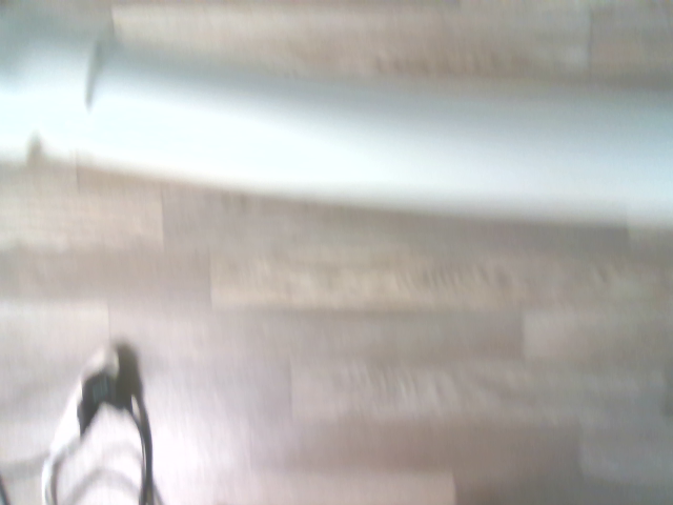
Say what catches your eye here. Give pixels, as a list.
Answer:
- blurred white bar (368, 158)

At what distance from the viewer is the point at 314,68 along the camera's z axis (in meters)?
0.71

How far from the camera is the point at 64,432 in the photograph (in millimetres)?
764

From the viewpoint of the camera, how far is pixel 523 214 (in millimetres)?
725
